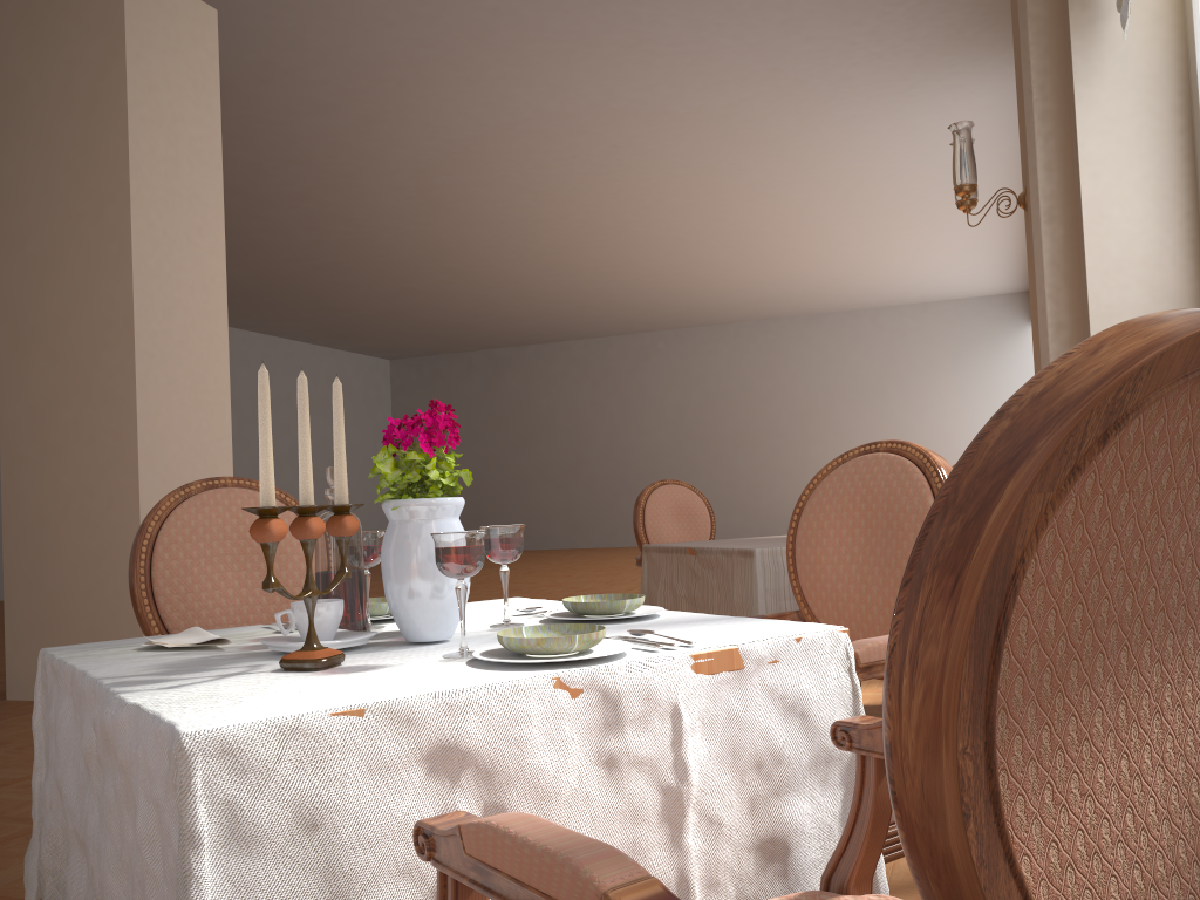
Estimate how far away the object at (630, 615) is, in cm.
146.6
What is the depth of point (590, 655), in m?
1.108
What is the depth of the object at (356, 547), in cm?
136.1
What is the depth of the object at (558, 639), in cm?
111.0
